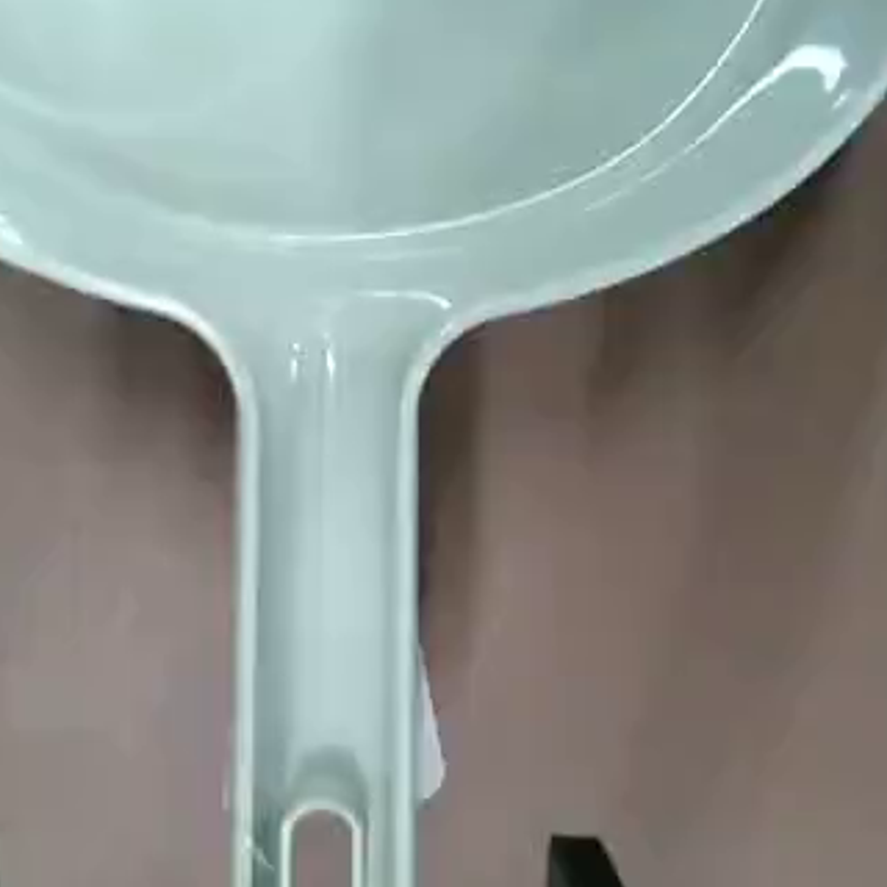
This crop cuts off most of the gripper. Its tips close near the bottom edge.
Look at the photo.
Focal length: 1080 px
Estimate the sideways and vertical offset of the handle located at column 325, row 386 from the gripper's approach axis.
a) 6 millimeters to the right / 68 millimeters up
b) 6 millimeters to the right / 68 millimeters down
a) 6 millimeters to the right / 68 millimeters up
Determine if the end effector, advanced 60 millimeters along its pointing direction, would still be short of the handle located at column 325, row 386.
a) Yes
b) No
b) No
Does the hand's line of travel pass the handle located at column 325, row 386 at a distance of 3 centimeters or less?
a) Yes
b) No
b) No
